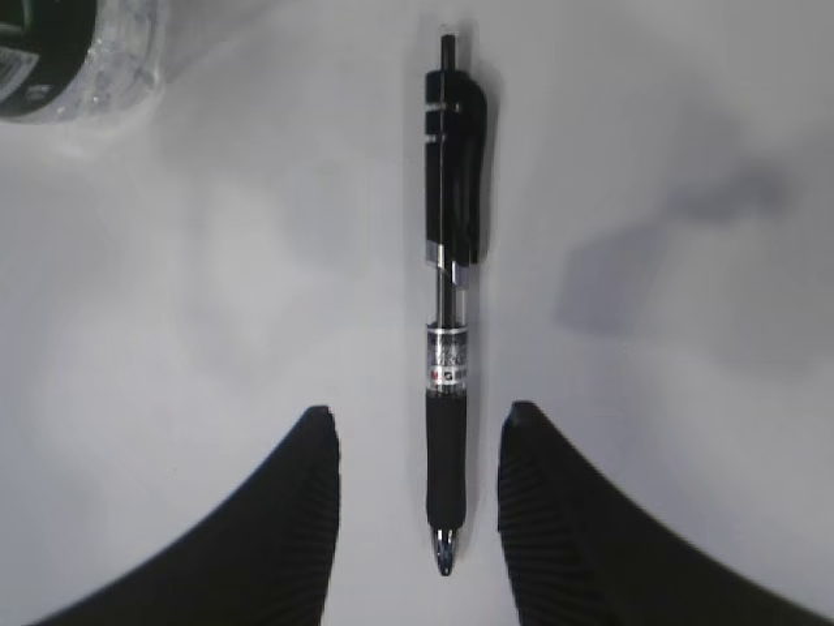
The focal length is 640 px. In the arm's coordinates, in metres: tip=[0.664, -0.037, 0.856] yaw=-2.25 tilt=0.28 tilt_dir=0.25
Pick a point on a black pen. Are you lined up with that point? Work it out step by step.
Black pen: at (447, 327)
Where the gripper would land: (455, 330)
Error right in the picture ~ -0.002 m
Error up in the picture ~ 0.000 m
Picture right, in the arm's axes = (cos(yaw), sin(yaw)) = (cos(-2.25), sin(-2.25)) = (-0.628, -0.778)
Picture up, in the arm's axes = (-sin(yaw), cos(yaw)) = (0.778, -0.628)
Move = error right * picture right + error up * picture up = -0.002 * (-0.628, -0.778) + 0.000 * (0.778, -0.628) = (0.001, 0.002) m
New position = tip + move = (0.664, -0.037) + (0.001, 0.002) = (0.665, -0.035) m
Distance to move = sqrt(0.001**2 + 0.002**2) = 0.002 m
Lined up (within 0.02 m)? 0.002 < 0.02, so yes
